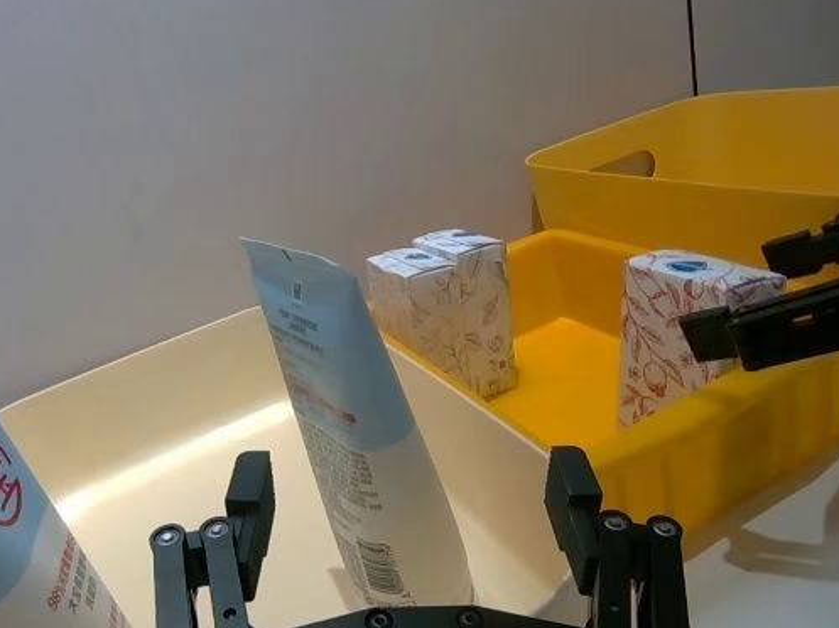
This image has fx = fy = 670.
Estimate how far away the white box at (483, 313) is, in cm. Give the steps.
Real span: about 10.6 cm
Endpoints: (454, 230), (510, 387)
Span in the image = sqrt((510 - 454)^2 + (387 - 230)^2) = 167 px
Depth = focal length * real span / span in the image = 670 * 10.6 / 167 = 42.5 cm
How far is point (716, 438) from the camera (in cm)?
26.6
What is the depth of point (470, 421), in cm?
29.6
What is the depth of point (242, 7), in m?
0.418
